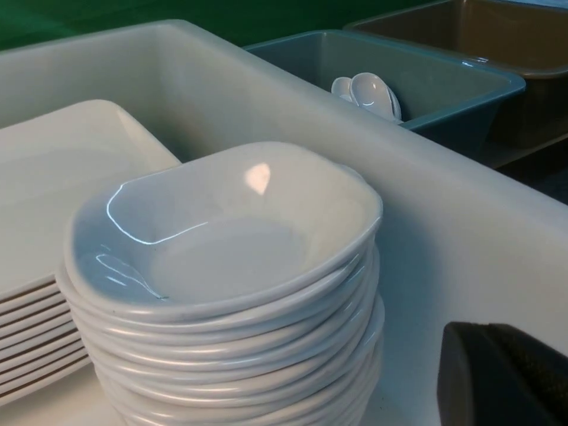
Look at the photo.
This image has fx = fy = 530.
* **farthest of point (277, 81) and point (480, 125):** Point (480, 125).
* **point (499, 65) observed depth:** 51 centimeters.
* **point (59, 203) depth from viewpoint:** 38 centimeters.
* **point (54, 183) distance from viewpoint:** 40 centimeters.
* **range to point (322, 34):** 68 centimeters.
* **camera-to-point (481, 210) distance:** 20 centimeters.
